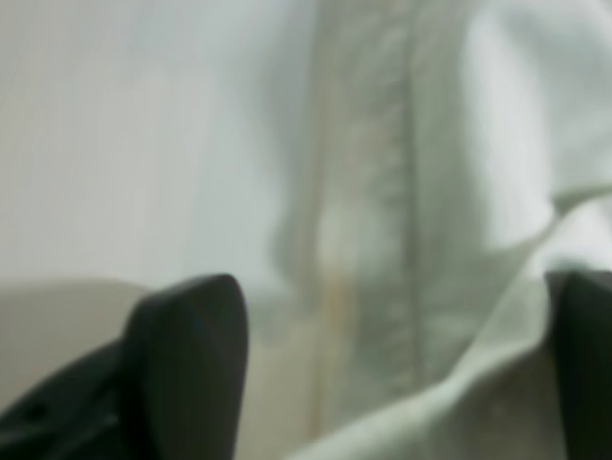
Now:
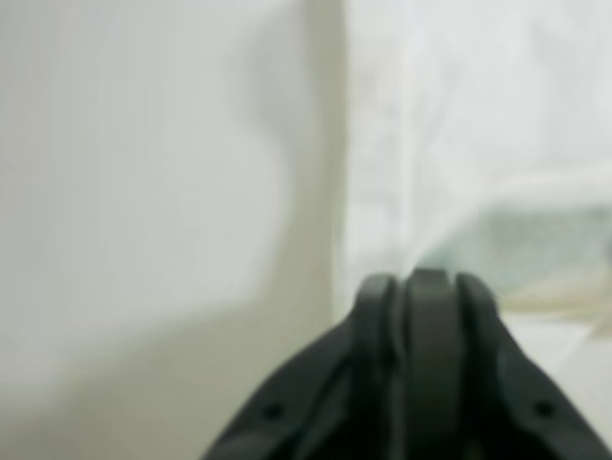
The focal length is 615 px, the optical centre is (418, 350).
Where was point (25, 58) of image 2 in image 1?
out of view
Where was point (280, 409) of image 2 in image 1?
on the gripper
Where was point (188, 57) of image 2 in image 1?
out of view
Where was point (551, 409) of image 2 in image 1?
on the gripper
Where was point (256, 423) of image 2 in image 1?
on the gripper
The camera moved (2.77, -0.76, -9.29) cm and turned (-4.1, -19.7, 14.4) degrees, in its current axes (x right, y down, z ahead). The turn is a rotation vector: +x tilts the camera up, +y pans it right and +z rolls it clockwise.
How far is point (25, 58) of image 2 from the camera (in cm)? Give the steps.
Match in image 1: out of view, so can't triangulate
Depth by eye: about 28.2 cm
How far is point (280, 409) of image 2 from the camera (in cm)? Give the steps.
Match in image 1: it moves with the camera, so can't triangulate
Depth by eye: about 8.6 cm
